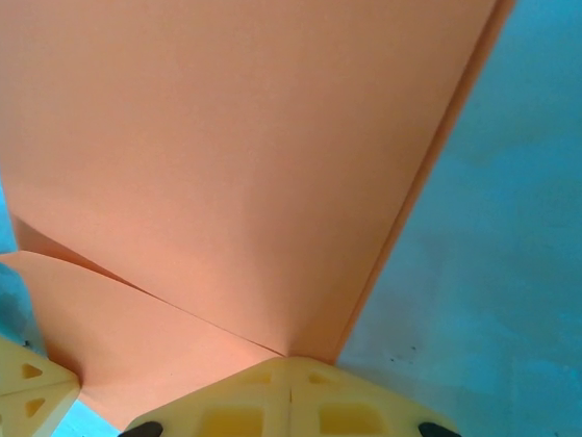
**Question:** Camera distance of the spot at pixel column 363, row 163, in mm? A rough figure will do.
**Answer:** 62 mm.

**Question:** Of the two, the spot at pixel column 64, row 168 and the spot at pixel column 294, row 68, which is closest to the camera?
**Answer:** The spot at pixel column 294, row 68.

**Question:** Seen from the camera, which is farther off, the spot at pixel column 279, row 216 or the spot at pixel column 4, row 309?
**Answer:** The spot at pixel column 4, row 309.

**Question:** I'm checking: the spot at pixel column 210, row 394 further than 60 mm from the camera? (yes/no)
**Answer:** Yes.

